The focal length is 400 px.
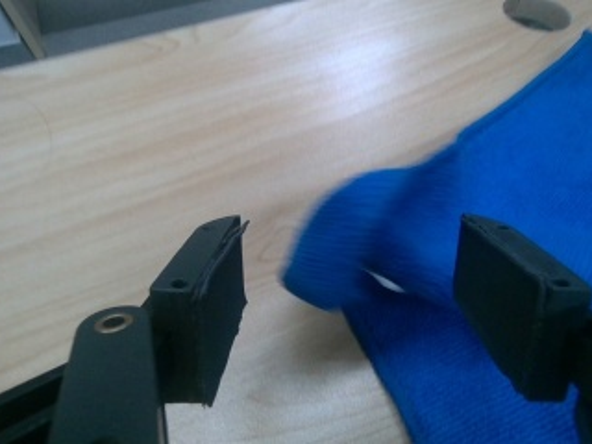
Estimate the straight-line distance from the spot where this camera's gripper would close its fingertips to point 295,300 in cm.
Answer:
6.0

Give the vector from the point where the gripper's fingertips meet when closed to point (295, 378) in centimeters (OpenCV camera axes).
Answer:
(-1.4, 5.0, 3.5)

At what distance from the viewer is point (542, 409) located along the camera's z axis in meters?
0.138

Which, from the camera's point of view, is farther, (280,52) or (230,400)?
(280,52)

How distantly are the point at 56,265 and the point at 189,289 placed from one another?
134 millimetres

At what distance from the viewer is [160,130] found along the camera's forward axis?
22.0 centimetres

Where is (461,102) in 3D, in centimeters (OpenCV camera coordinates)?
(9.8, -7.1, 23.3)

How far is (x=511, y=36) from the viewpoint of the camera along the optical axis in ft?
0.894

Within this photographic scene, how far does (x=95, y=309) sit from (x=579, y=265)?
0.194 metres

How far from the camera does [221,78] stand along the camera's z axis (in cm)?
24.5

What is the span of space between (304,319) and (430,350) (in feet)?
0.163

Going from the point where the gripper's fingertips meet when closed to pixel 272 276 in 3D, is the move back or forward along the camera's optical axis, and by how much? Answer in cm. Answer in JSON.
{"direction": "forward", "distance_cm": 5.9}

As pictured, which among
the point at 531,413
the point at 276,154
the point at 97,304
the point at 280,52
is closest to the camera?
the point at 531,413

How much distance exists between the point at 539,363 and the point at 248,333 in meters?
0.108

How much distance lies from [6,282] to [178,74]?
0.480 feet

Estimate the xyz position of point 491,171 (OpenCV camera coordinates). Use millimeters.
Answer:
(100, -26, 201)

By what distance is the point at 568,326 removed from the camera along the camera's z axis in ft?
0.224

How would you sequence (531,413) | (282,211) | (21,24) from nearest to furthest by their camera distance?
(531,413) < (282,211) < (21,24)

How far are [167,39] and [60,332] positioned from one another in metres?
0.196

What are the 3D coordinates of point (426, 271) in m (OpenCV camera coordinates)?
(0.048, 0.018, 0.145)

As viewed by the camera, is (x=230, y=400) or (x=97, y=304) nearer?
(x=230, y=400)

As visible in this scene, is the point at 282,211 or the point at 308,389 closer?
the point at 308,389

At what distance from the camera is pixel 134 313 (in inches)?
2.77

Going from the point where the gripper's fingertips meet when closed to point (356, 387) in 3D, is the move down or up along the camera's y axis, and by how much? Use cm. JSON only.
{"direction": "down", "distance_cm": 5.3}

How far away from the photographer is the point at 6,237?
18.2cm

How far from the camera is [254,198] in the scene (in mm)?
194

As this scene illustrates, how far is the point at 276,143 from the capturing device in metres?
0.214
